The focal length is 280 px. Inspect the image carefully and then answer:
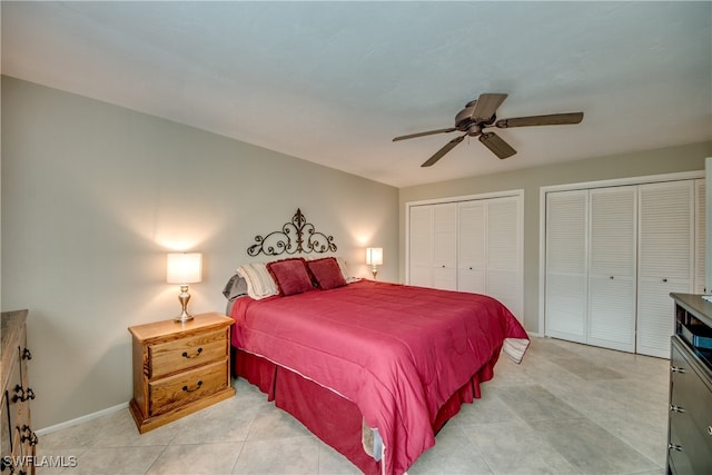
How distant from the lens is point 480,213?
4.44 meters

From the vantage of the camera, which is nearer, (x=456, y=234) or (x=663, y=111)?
(x=663, y=111)

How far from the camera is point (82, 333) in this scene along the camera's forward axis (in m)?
2.07

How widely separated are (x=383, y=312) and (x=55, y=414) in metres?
2.43

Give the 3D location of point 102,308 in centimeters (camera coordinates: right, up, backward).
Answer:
(-195, -55, -215)

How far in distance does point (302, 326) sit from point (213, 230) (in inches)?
57.6

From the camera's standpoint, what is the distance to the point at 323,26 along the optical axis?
139 cm

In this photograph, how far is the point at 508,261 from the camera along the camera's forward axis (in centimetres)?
416

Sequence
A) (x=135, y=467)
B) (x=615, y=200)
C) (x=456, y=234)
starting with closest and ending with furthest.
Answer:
(x=135, y=467) → (x=615, y=200) → (x=456, y=234)

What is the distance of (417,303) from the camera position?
256 cm

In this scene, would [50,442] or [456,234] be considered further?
[456,234]

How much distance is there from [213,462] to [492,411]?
2.00 metres

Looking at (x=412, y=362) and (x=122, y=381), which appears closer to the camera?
(x=412, y=362)

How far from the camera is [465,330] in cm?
216

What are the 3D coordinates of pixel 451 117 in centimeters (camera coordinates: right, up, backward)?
(81, 103, -239)

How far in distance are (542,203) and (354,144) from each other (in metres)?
2.79

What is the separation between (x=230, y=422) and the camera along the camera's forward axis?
2.07 m

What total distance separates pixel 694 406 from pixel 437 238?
12.5ft

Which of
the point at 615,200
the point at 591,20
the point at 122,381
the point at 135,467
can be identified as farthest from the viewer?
the point at 615,200

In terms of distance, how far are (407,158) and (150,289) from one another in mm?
3041

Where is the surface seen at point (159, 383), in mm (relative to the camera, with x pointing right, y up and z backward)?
(-1417, -1052, -2018)

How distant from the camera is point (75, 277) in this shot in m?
2.04

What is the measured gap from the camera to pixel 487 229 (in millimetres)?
4363
